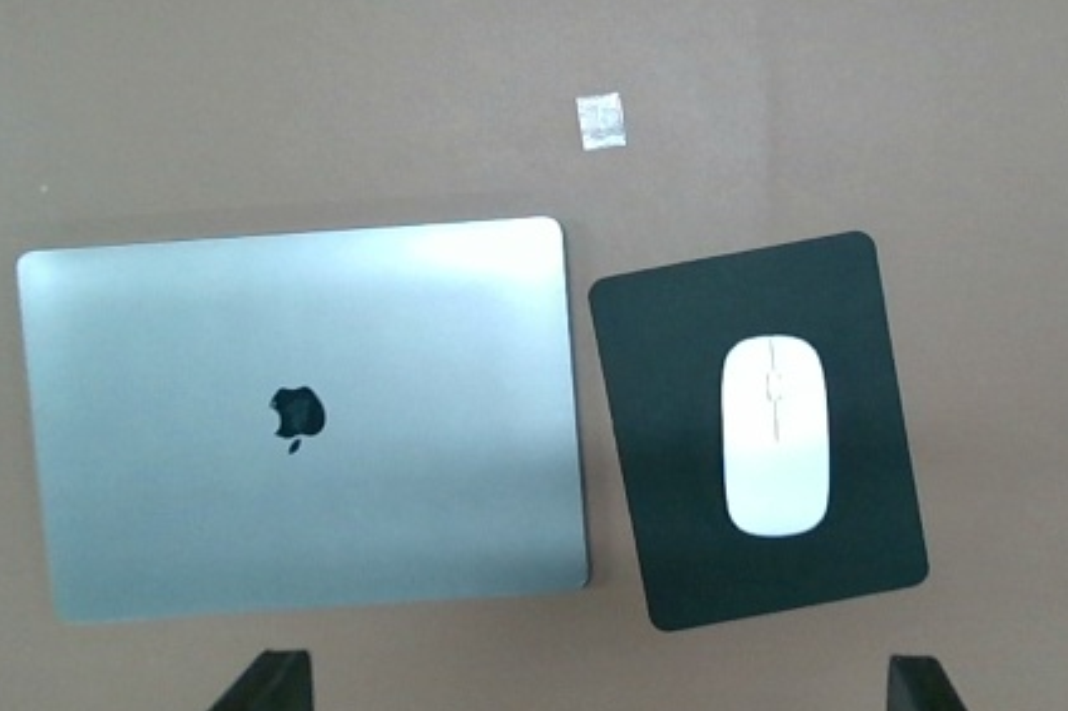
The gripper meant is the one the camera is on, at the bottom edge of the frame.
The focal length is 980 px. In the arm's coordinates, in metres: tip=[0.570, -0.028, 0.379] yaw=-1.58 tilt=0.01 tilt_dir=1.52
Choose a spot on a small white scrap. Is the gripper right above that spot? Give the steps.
Small white scrap: pixel (599, 121)
Spot straight below the gripper: (651, 360)
Offset right in the picture ≈ -0.026 m
Offset up in the picture ≈ 0.134 m
Picture right, in the arm's axes = (cos(yaw), sin(yaw)) = (cos(-1.58), sin(-1.58)) = (-0.009, -1.000)
Picture up, in the arm's axes = (-sin(yaw), cos(yaw)) = (1.000, -0.009)
Move = offset right × picture right + offset up × picture up = -0.026 × (-0.009, -1.000) + 0.134 × (1.000, -0.009) = (0.134, 0.025) m
New position = tip + move = (0.570, -0.028) + (0.134, 0.025) = (0.704, -0.003) m
Distance to move = √(0.134² + 0.025²) = 0.136 m
Lined up (within 0.02 m)? 0.136 ≥ 0.02, so no
